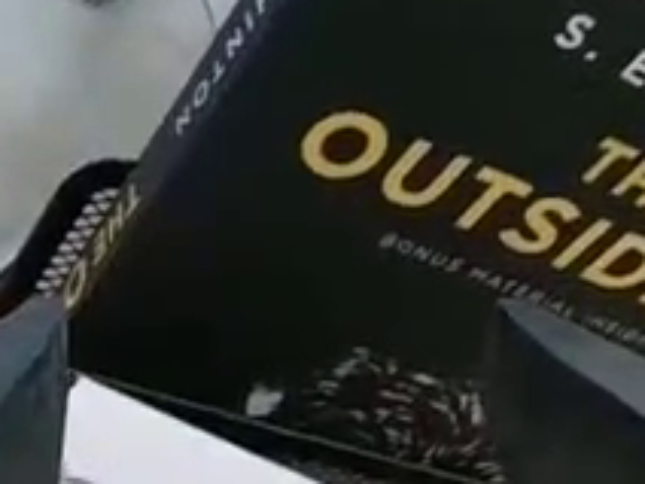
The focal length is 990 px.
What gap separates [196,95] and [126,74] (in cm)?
211.9

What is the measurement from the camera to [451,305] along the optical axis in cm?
18.2

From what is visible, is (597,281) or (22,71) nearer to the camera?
(597,281)

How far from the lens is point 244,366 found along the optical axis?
185mm

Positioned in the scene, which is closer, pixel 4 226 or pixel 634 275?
pixel 634 275

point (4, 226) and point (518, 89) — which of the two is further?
point (4, 226)

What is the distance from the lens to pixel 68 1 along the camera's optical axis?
228.1 centimetres

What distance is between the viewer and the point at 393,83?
5.81 inches

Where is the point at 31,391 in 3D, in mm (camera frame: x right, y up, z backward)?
(-26, -13, -86)

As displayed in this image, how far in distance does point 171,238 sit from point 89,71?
205.5 centimetres

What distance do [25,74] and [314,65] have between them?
196.9 centimetres

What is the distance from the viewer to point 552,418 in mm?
94

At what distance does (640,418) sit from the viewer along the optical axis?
8.1cm

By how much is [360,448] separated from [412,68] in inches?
3.63

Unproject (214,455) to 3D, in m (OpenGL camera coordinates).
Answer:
(-0.017, -0.032, -0.152)

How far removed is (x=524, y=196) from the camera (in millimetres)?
167

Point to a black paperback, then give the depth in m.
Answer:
(582, 217), 0.172 m

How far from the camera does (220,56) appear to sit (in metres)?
0.149
